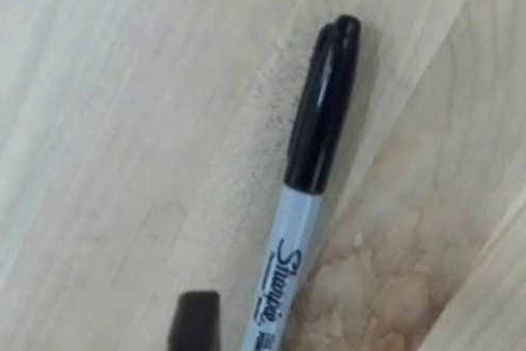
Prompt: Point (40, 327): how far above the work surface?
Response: Measured up from the work surface, point (40, 327) is at 0.0 cm.

